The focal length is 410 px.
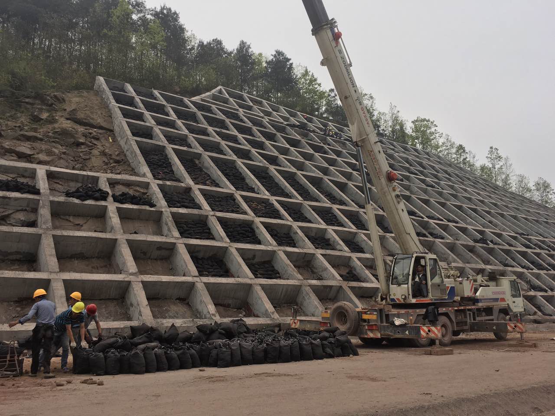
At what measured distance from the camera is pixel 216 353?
9000 mm

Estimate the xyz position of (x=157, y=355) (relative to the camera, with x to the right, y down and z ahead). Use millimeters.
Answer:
(-2492, 3048, 8438)

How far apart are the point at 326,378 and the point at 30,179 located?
13.1m

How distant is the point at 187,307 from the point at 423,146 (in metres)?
64.9

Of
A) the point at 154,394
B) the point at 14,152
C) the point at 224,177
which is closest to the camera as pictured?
the point at 154,394

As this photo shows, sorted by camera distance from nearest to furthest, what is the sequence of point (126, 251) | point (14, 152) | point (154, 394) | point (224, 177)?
1. point (154, 394)
2. point (126, 251)
3. point (14, 152)
4. point (224, 177)

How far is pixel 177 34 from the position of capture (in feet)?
164

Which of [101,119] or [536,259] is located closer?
[101,119]

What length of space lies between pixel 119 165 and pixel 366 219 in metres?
13.7

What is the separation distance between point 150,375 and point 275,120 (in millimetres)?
27516

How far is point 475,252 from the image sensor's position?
26.7 m

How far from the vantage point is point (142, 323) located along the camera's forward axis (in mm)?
10906

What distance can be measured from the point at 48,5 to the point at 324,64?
34774mm

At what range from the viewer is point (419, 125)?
71.1 meters

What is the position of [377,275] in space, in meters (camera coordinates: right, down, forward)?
(4.70, 3.17, 19.14)

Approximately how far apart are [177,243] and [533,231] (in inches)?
1333

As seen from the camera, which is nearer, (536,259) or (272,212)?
(272,212)

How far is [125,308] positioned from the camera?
1213 cm

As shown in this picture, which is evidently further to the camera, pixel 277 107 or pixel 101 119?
pixel 277 107

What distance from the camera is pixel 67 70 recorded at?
2892 cm

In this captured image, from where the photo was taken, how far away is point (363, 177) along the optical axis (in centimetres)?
1306

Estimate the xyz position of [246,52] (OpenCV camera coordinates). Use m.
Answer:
(-4.20, -21.13, 55.22)

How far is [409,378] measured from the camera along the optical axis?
7.85 meters
